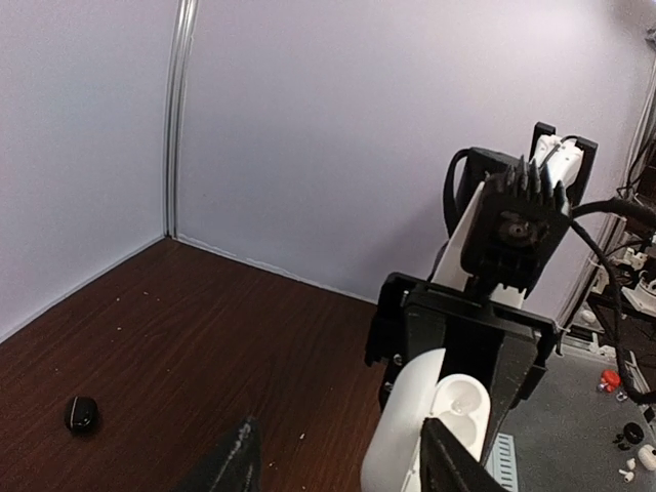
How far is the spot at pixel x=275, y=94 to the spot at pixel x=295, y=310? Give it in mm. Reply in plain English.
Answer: Measured point to point, the spot at pixel x=275, y=94 and the spot at pixel x=295, y=310 are 449 mm apart.
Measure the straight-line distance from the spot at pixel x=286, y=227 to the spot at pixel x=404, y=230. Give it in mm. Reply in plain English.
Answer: The distance separating the spot at pixel x=286, y=227 and the spot at pixel x=404, y=230 is roughly 267 mm.
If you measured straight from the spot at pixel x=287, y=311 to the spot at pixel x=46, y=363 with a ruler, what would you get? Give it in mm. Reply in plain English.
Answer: The vector from the spot at pixel x=287, y=311 to the spot at pixel x=46, y=363 has a length of 450 mm.
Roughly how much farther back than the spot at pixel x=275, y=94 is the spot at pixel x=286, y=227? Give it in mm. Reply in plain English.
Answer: The extra depth of the spot at pixel x=286, y=227 over the spot at pixel x=275, y=94 is 114 mm.
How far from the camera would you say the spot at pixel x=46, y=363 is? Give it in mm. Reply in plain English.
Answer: From the viewpoint of this photo, the spot at pixel x=46, y=363 is 390 mm away.
